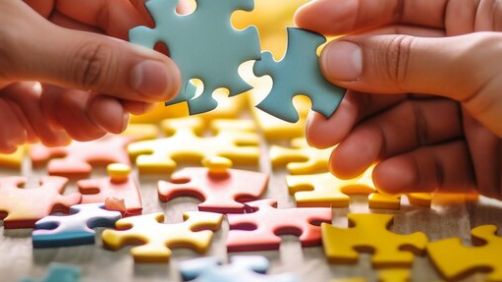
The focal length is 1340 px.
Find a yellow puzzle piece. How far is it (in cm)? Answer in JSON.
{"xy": [196, 144], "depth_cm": 51.4}
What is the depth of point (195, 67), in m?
0.463
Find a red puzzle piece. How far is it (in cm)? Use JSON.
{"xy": [83, 155], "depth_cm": 50.7}
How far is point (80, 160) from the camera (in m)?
0.503
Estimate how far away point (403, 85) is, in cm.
46.0
